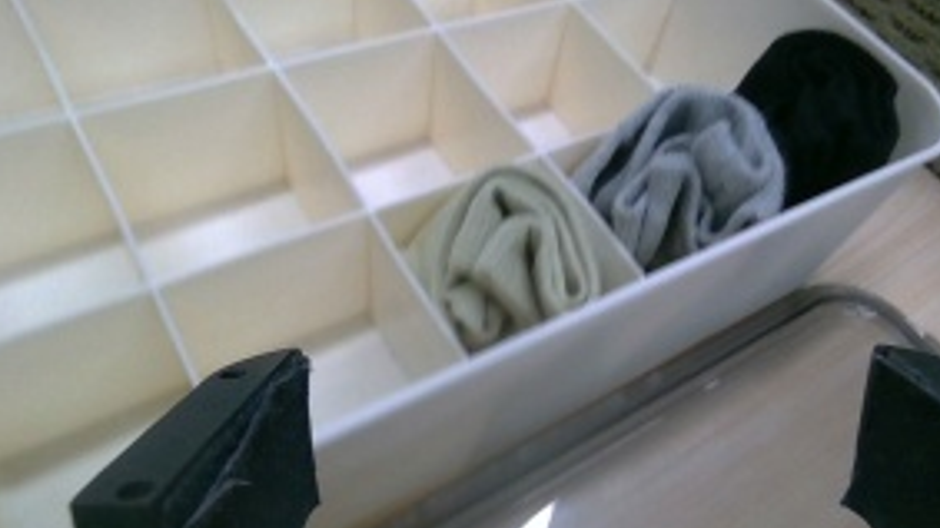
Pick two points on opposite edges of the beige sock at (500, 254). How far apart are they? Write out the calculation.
True span ≈ 4.2 cm
Edges: (429, 291), (577, 216)
Apparent span = √((577 − 429)² + (291 − 216)²) = 166 px
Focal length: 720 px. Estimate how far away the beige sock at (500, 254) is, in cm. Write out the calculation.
Distance from the camera = focal length × true span ÷ apparent span = 720 × 4.2 ÷ 166 = 18.2 cm
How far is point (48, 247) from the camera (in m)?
0.22
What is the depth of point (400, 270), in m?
0.19
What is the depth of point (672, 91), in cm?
21.1
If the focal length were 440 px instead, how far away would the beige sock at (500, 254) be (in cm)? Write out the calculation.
Distance from the camera = focal length × true span ÷ apparent span = 440 × 4.2 ÷ 166 = 11.1 cm
